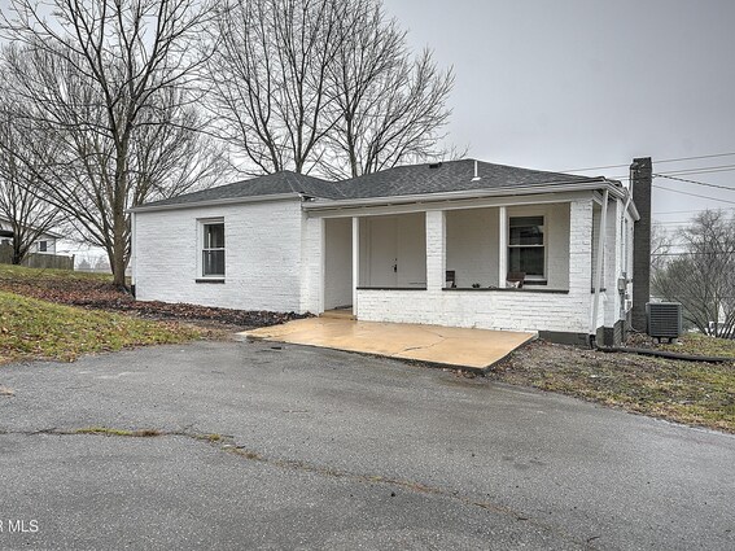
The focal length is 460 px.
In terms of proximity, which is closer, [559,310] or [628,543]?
[628,543]

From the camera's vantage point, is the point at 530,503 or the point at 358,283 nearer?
the point at 530,503

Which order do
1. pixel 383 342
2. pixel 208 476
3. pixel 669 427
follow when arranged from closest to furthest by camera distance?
pixel 208 476
pixel 669 427
pixel 383 342

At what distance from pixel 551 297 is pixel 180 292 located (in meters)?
10.5

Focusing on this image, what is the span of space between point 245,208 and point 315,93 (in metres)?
12.2

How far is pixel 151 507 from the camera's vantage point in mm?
2602

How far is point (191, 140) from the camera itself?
22.7 m

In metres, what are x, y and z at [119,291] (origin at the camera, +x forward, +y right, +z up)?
(16.82, -8.80, -0.55)

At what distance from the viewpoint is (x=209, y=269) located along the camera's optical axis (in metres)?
13.6

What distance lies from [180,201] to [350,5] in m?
13.2

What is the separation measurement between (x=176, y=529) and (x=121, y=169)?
16471 mm

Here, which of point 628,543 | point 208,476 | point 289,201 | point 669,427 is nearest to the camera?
point 628,543

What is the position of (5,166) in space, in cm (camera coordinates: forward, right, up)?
(1956, -1481, 447)

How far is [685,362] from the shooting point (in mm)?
8153

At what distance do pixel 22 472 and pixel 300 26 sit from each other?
73.6 feet

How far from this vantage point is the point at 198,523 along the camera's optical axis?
2.45m

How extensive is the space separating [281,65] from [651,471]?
74.7ft

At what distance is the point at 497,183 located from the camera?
9.94 meters

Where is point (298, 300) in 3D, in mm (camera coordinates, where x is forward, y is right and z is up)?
(11927, -1753, -632)

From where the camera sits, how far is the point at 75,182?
18.6 meters

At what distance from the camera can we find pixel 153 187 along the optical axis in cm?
2105

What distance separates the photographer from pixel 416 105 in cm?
2308
